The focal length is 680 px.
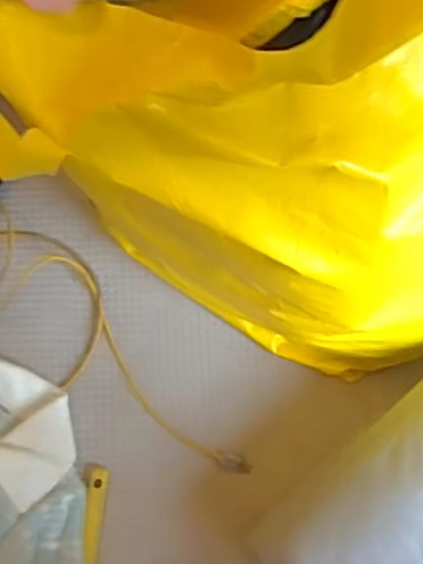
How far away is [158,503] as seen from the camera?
31.52 inches

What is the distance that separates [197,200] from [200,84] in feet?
0.40

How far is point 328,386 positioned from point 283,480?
5.10 inches

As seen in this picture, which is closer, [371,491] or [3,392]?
[371,491]

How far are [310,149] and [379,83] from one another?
61 millimetres

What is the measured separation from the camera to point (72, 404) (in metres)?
0.83

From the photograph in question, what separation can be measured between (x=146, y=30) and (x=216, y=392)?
0.51 metres

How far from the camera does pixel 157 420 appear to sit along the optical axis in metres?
0.83

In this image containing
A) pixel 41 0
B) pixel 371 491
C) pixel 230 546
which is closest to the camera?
pixel 41 0

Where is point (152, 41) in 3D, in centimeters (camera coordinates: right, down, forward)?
(-3.4, -13.8, 41.9)

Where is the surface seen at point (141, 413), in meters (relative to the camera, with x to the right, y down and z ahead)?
(-0.086, 0.163, 0.832)

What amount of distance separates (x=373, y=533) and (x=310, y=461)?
0.18 m

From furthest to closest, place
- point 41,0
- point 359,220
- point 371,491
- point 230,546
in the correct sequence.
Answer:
point 230,546, point 371,491, point 359,220, point 41,0

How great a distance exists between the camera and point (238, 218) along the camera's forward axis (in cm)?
50.0

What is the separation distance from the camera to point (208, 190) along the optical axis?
485 mm

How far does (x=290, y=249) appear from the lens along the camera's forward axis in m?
0.51

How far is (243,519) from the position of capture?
0.80m

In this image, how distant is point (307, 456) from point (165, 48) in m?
0.56

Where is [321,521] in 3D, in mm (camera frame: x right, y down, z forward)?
(111, 241, 665)

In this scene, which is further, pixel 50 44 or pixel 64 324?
pixel 64 324

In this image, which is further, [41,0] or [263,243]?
[263,243]

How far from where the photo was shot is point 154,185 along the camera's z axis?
19.07 inches

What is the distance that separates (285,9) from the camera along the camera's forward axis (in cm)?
35.3
